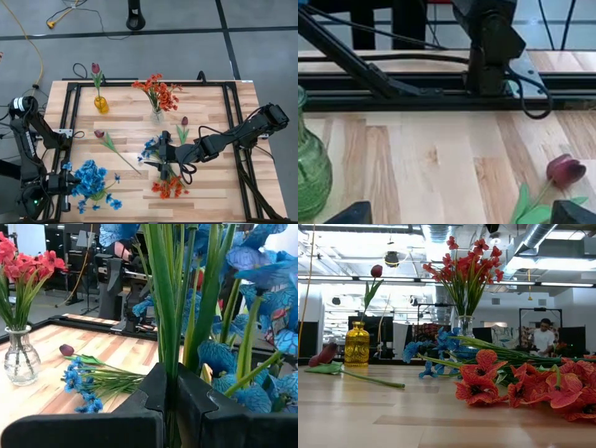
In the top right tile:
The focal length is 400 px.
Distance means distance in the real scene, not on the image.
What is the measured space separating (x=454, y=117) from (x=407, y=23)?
369 mm

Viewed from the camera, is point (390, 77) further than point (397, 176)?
Yes

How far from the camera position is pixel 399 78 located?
60.1 centimetres

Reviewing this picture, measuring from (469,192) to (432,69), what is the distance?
0.268 metres

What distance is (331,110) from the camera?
55.3cm

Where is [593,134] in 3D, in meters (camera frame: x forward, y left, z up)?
(0.551, -0.196, -0.031)

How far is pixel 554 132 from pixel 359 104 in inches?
10.62

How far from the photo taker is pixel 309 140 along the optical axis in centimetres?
36.0

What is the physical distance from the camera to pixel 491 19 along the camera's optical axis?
19.68 inches

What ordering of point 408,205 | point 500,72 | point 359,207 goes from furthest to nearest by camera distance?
point 500,72 → point 408,205 → point 359,207

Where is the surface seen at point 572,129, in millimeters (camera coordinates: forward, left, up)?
(556, -171, -25)

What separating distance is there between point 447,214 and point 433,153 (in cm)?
10.0

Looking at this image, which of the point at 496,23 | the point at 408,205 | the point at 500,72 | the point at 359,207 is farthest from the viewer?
the point at 500,72

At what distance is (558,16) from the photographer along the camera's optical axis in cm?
332.6

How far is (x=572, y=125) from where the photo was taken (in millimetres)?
564

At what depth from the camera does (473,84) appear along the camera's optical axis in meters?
0.575

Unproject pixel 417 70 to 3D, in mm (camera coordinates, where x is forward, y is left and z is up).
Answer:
(648, 49, 64)

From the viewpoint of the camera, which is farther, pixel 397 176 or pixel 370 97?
pixel 370 97

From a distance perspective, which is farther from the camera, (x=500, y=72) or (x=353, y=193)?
(x=500, y=72)

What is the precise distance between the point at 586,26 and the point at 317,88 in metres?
2.964

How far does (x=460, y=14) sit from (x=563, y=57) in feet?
0.901

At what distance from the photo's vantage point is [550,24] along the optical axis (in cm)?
317.3

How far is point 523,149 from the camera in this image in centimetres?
51.3
